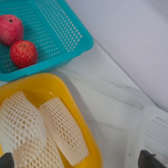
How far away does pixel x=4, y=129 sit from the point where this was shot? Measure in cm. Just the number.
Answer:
22
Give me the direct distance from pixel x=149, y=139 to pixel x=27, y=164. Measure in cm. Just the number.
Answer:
33
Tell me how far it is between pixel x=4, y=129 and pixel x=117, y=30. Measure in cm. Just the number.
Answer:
44
